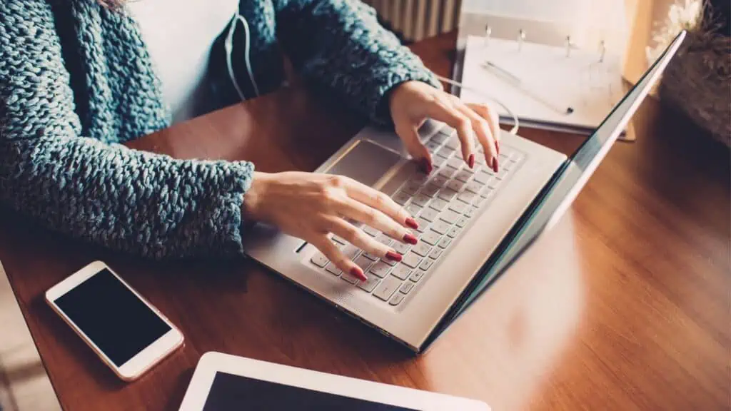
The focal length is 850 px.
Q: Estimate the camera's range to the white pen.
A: About 119.2 centimetres.
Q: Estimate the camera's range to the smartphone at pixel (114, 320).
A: About 88.6 centimetres.
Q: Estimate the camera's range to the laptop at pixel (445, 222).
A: About 99.5 centimetres.
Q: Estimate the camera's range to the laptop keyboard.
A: About 100.1 centimetres.
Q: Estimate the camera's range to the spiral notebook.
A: About 120.8 centimetres.
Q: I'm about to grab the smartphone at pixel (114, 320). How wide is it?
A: I'd put it at 7.5 centimetres.
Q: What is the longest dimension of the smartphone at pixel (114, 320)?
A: It's about 13.2 centimetres long.
